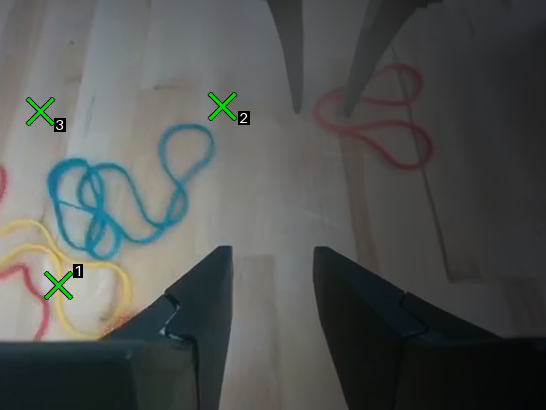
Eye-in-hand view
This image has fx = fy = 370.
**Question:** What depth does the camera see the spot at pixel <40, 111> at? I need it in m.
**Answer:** About 0.250 metres.

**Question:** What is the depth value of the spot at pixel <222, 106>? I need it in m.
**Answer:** About 0.244 metres.

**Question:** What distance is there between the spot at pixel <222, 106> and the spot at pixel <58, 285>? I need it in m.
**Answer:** About 0.147 metres.

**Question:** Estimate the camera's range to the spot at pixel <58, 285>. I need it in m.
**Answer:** About 0.200 metres.

